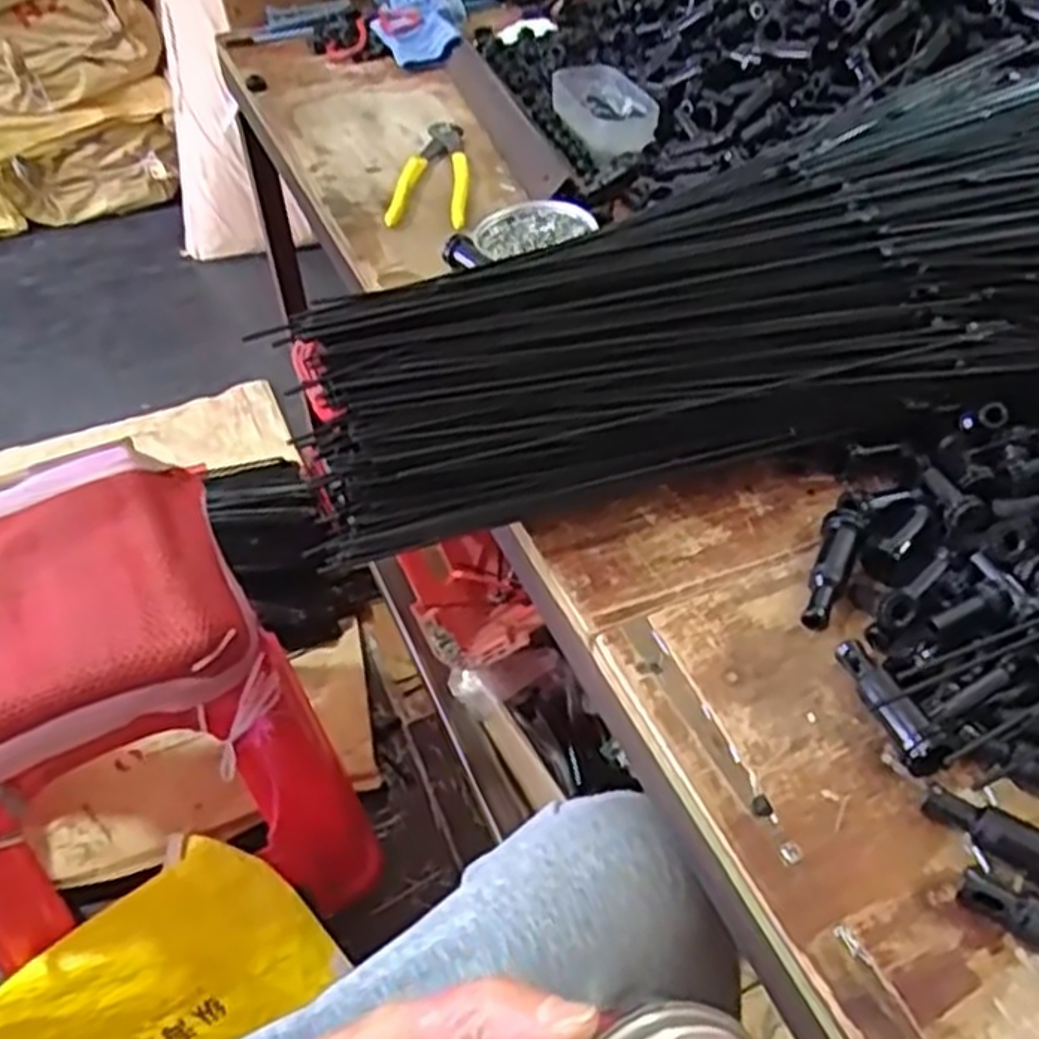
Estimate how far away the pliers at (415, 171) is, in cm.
80.3
